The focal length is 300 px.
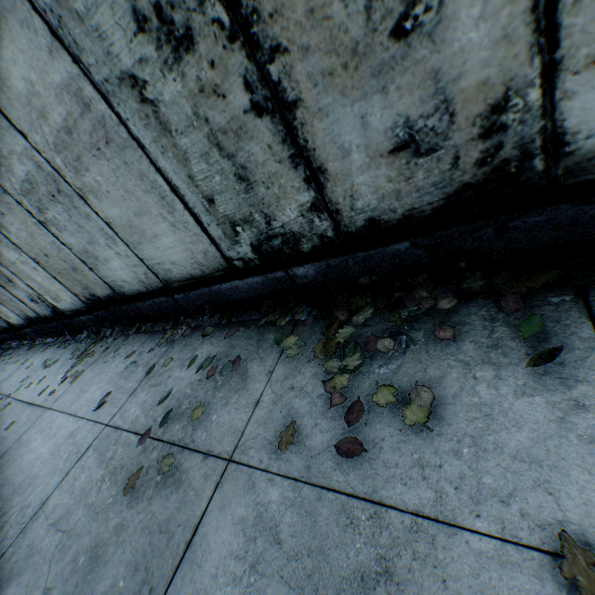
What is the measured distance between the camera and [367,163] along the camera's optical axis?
1.82 m

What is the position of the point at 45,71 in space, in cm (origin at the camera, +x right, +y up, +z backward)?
(-186, 167, -220)

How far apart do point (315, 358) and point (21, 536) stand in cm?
276

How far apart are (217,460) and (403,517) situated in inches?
48.5

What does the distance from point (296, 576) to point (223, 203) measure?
2380 mm

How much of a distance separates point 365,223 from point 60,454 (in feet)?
12.2

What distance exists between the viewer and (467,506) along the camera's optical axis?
1194 mm

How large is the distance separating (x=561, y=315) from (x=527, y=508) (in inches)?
39.2

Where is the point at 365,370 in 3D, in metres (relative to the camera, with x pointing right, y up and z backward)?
(0.45, -0.48, -1.94)

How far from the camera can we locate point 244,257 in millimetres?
2818

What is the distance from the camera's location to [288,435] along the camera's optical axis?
5.96 ft

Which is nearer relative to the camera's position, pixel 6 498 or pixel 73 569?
pixel 73 569

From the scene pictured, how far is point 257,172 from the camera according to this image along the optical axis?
2.14 metres

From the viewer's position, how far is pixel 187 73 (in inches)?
72.5

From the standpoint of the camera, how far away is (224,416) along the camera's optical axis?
7.45 ft

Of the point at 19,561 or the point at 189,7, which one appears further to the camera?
the point at 19,561

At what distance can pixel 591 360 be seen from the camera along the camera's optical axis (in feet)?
4.46

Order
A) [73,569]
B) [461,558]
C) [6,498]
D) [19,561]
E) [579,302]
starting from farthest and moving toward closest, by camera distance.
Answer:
[6,498]
[19,561]
[73,569]
[579,302]
[461,558]

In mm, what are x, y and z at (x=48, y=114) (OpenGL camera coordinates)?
(-2065, 1517, -2471)

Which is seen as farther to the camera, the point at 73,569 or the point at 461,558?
the point at 73,569

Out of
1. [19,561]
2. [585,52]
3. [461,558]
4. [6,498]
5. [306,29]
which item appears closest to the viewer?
[461,558]

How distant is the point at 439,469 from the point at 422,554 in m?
0.33

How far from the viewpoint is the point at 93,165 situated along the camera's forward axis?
269 centimetres
